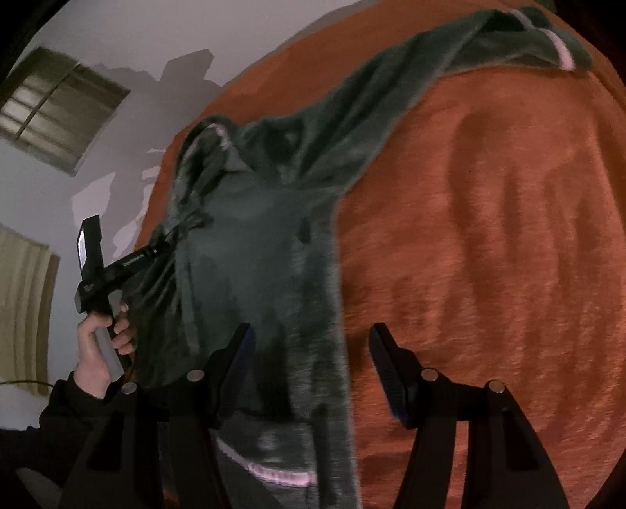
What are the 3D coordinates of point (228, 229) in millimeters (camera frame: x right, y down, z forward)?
(-103, -45, 281)

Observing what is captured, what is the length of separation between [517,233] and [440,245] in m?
0.065

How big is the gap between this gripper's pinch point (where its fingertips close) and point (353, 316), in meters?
0.056

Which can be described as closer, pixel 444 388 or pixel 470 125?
pixel 444 388

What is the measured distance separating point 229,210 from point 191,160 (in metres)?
0.193

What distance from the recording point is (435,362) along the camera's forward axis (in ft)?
0.455

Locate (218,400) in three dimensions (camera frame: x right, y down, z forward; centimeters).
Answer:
(-3.5, 5.1, 7.5)

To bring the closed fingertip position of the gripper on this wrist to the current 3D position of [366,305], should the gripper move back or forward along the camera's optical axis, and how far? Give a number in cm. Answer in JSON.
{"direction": "forward", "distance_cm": 4.7}

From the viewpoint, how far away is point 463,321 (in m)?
0.137

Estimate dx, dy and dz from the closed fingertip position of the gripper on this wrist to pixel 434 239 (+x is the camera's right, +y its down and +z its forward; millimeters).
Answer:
(93, -57, 39)

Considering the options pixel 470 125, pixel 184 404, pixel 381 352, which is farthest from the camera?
pixel 470 125

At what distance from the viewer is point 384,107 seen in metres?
0.187

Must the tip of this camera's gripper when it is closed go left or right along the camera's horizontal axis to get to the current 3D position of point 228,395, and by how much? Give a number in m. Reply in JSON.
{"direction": "left", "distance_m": 0.035}

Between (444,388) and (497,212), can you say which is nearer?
(444,388)

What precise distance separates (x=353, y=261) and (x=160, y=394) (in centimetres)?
16.5

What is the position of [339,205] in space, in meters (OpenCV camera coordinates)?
(0.026, -0.056, 0.221)

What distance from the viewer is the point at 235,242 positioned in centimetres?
26.5

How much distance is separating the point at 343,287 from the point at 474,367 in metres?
0.118

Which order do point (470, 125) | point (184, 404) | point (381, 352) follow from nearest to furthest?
point (184, 404) < point (381, 352) < point (470, 125)

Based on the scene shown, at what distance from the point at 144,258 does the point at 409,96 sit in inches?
15.75

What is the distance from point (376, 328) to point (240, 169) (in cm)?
28.1

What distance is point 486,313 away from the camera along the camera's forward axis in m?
0.129

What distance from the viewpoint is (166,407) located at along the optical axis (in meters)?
0.068

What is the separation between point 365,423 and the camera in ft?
0.461

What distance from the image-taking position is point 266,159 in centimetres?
26.4

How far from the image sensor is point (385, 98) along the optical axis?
0.609 ft

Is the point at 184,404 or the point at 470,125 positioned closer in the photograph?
the point at 184,404
